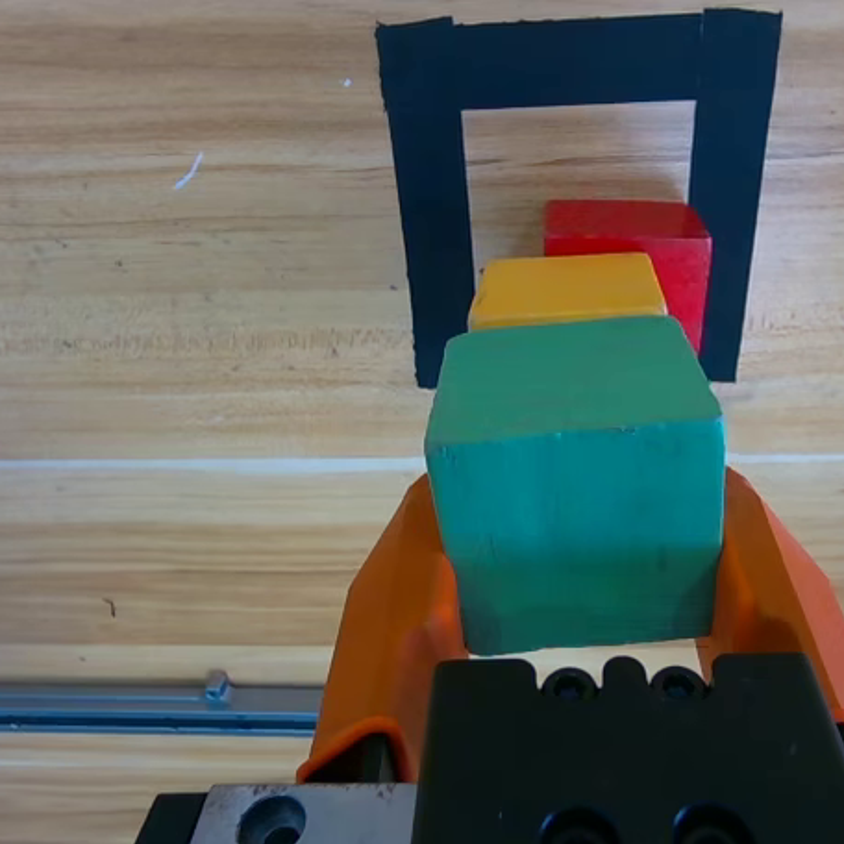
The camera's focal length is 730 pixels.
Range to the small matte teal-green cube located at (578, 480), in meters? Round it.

Roughly 0.11 meters.

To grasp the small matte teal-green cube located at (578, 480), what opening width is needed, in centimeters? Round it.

Roughly 4 centimeters.

